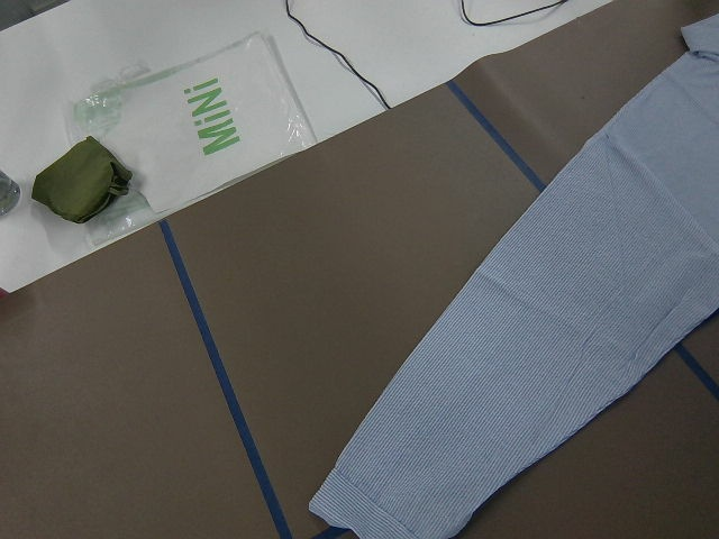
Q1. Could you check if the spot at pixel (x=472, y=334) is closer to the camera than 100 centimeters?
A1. Yes.

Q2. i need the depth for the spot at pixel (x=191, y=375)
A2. About 53.9 centimeters.

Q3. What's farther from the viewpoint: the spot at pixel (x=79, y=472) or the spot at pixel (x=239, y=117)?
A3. The spot at pixel (x=239, y=117).

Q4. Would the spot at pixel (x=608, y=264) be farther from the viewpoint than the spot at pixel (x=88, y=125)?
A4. No.

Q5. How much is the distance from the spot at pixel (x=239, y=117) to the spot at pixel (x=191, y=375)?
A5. About 45.8 centimeters.

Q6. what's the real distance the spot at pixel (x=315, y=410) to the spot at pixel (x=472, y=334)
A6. About 17.2 centimeters.

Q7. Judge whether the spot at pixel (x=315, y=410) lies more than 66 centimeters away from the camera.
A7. No.

